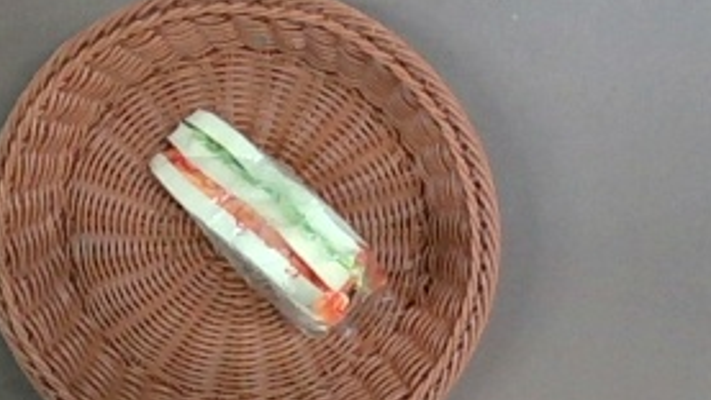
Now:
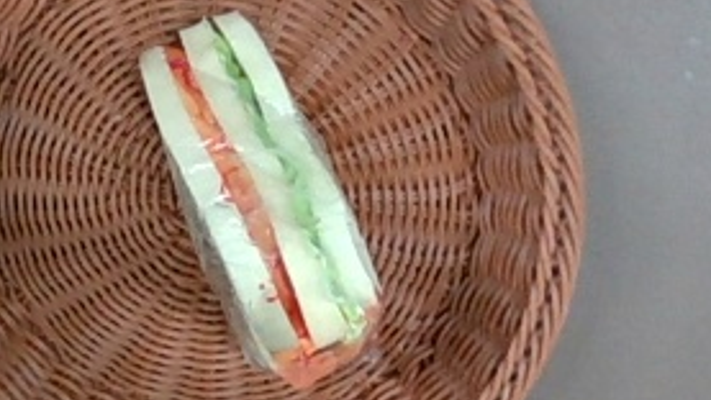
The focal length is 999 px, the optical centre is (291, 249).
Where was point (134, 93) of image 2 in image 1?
[155, 190]
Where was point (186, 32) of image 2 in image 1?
[172, 136]
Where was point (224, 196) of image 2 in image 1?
[240, 227]
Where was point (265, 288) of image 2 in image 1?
[289, 270]
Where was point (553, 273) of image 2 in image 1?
[476, 186]
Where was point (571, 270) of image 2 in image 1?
[487, 179]
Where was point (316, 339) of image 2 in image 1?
[333, 287]
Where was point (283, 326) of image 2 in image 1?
[309, 288]
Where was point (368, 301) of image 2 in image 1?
[354, 250]
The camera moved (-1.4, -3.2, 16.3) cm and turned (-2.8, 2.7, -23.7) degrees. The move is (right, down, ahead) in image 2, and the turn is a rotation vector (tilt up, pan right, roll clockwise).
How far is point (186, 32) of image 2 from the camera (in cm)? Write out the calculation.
In image 1: (172, 136)
Lens distortion: small
Corrected for the turn = (172, 136) rotated by (2.8, -2.7, 23.7) degrees = (191, 38)
Shift in y = 38 - 32 = 6 px, too small to triangulate
Estimated depth ≈ 39.7 cm
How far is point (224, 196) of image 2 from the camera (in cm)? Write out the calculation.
In image 1: (240, 227)
Lens distortion: small
Corrected for the turn = (240, 227) rotated by (2.8, -2.7, 23.7) degrees = (217, 151)
Shift in y = 151 - 196 = -45 px
Pixels from centre = 151 - 249 = -98 px
Depth = (focal length × move down - pixels from centre × move ahead) / shift = (999 × (-3.2) - (-98) × 16.3) / (-45) = (-3196.8 - (-1597.4)) / (-45) = -1599.4 / (-45) = 35.5 cm
